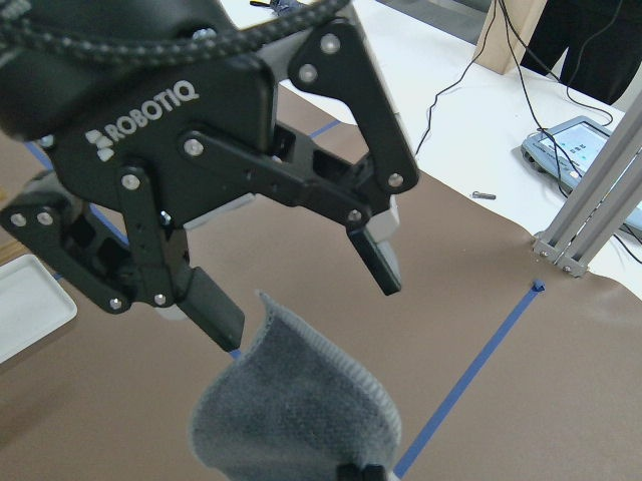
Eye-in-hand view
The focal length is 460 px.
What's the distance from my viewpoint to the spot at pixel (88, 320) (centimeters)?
~48.8 cm
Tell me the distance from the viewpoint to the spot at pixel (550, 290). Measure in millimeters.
~576 mm
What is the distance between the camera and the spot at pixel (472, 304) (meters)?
~0.551 m
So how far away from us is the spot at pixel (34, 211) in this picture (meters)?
~0.158 m
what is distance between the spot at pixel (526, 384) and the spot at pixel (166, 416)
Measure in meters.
~0.364 m
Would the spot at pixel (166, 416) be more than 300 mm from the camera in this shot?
yes
